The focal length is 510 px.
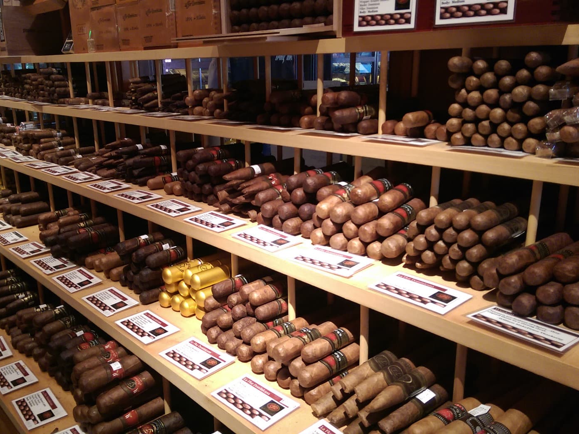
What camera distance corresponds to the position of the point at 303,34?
6.74 feet

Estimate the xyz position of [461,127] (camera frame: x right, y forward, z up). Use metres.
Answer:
(0.56, 1.72, 0.30)

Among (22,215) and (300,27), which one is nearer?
(300,27)

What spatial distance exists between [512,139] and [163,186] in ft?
6.59

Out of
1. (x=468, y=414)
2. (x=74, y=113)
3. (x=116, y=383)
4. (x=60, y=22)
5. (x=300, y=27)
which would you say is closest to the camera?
(x=468, y=414)

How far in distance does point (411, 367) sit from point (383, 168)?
0.81m

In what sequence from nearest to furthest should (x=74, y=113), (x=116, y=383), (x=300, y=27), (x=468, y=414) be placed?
(x=468, y=414)
(x=300, y=27)
(x=116, y=383)
(x=74, y=113)

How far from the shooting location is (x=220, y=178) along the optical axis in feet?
8.56

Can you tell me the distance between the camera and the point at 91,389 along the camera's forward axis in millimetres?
2282

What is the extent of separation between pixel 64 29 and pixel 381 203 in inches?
144

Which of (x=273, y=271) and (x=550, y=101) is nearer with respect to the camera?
(x=550, y=101)

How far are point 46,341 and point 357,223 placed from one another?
206 cm

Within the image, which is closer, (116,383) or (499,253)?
(499,253)

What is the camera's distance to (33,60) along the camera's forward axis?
12.9ft

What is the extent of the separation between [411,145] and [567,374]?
84cm

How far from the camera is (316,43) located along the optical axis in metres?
2.03

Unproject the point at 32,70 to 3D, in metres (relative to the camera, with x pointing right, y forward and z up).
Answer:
(-2.43, 4.69, 1.39)

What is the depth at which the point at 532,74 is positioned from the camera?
154 centimetres

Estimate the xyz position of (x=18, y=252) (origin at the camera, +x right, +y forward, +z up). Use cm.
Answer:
(-188, 342, -25)

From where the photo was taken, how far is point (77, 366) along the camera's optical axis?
7.85 ft

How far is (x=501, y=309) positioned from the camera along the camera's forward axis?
4.86ft

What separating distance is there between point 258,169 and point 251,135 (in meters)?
0.25

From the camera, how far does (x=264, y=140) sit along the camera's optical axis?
2.24 metres
